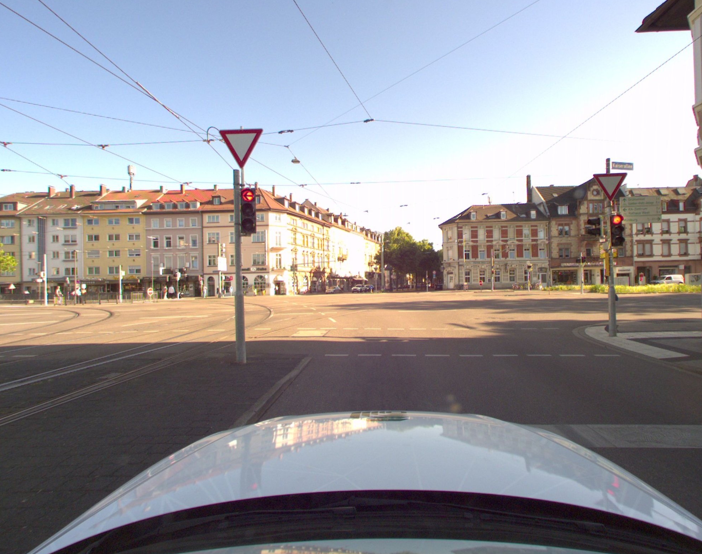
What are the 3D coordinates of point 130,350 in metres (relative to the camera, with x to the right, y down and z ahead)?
(-4.93, 1.64, 8.15)

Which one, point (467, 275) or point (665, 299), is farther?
point (467, 275)

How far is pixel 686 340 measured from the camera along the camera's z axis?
7269 millimetres

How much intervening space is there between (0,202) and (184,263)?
38.0 m

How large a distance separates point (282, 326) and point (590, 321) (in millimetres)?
10635

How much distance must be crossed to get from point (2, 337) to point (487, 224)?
5694 centimetres

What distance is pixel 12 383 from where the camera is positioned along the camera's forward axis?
554cm

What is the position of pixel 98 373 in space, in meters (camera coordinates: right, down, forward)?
(-4.13, 1.57, 5.99)

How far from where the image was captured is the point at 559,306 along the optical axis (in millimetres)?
17187

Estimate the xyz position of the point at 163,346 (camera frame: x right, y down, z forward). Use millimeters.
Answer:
(-4395, 1632, 8515)

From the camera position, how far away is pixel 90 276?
61719mm

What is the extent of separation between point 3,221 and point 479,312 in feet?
267

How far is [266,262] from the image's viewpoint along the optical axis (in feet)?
194

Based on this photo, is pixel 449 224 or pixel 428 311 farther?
pixel 449 224

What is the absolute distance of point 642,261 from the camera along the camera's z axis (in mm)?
53610

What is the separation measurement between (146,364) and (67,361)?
68.0 inches

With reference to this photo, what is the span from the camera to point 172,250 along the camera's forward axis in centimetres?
6059

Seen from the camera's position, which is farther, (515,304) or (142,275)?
(142,275)

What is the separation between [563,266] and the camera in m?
52.9

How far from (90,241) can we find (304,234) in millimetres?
35761

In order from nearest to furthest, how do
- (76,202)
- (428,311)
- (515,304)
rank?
1. (428,311)
2. (515,304)
3. (76,202)

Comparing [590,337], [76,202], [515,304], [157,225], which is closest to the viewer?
[590,337]

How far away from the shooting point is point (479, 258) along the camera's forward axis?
56.0 metres
